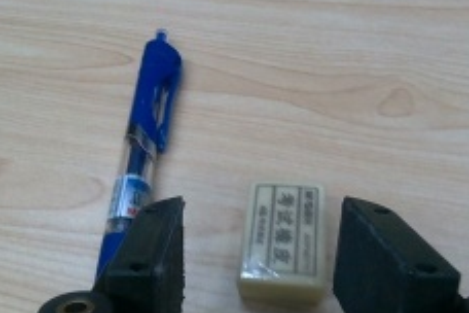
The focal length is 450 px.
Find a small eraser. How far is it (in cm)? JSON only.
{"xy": [282, 272], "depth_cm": 11.4}
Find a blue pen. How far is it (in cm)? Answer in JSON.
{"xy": [147, 136], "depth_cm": 14.8}
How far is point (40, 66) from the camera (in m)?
0.189
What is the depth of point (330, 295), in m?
0.123
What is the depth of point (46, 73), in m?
0.186
